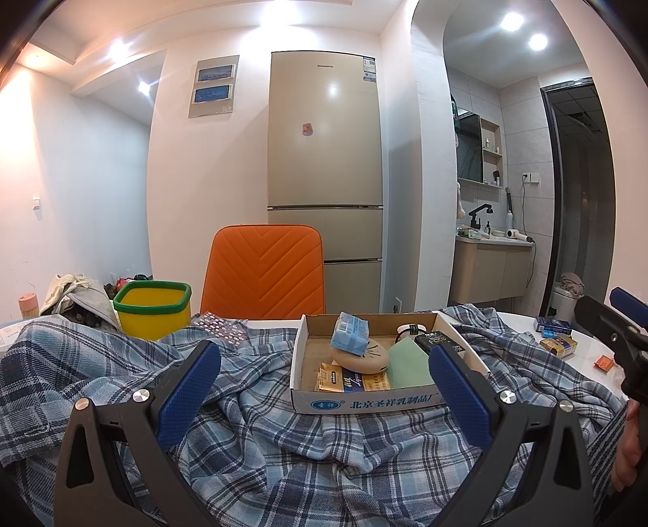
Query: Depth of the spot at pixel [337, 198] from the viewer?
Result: 106 cm
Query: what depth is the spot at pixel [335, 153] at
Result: 101 cm
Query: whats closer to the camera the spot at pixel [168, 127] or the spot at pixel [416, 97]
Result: The spot at pixel [416, 97]
